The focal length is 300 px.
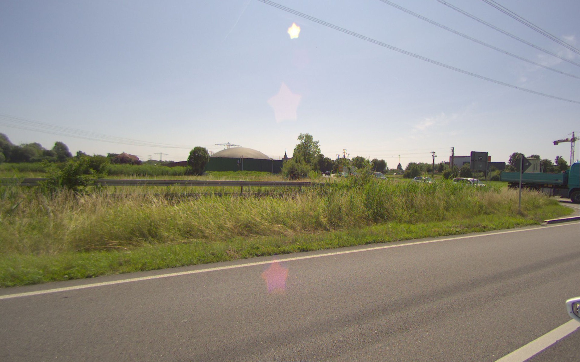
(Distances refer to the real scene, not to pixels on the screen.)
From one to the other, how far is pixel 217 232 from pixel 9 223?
4405 mm

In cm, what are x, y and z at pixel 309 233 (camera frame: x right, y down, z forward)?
(50, 138, 850)

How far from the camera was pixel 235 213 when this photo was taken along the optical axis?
27.7ft

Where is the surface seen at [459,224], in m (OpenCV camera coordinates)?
(5.79, 1.39, 10.28)

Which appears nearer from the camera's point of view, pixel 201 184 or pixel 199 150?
pixel 201 184

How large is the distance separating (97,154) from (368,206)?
75.3 m

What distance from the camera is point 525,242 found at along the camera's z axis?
25.4ft

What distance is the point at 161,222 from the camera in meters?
7.37

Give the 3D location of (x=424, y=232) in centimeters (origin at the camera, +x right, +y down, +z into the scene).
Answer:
(387, 139, 867)

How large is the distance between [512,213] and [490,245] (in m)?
6.93

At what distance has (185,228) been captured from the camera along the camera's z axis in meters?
7.46

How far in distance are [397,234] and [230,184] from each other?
11347 mm

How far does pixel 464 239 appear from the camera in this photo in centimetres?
799

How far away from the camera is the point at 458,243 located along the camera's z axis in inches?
286

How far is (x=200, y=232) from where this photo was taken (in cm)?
743

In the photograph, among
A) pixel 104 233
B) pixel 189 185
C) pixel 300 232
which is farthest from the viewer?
pixel 189 185

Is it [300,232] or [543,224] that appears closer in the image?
[300,232]

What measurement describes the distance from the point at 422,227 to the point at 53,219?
32.2 ft

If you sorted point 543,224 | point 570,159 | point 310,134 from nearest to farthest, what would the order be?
point 543,224, point 570,159, point 310,134

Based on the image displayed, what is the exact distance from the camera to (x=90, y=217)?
6819 millimetres

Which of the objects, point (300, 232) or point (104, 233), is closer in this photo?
point (104, 233)

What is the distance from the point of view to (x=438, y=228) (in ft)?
29.9

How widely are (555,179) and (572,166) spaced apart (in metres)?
1.47
